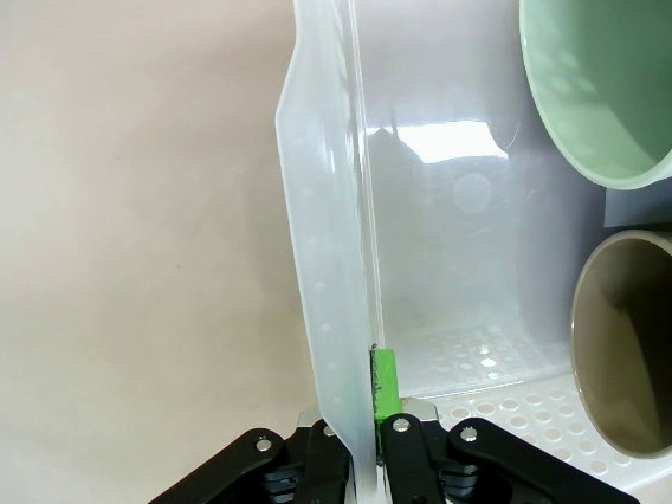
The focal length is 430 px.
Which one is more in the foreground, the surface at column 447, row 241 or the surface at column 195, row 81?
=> surface at column 195, row 81
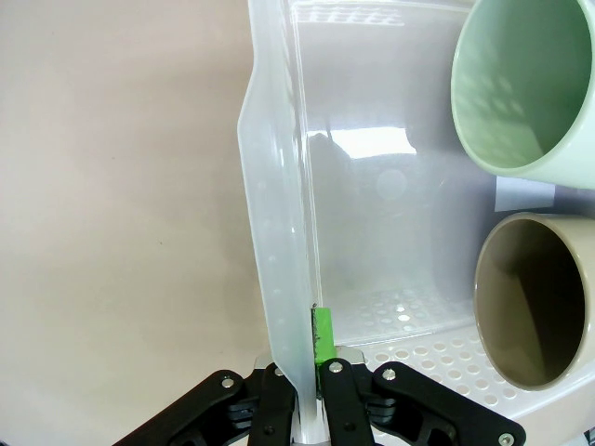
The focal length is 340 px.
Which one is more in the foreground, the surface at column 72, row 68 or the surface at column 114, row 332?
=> surface at column 72, row 68
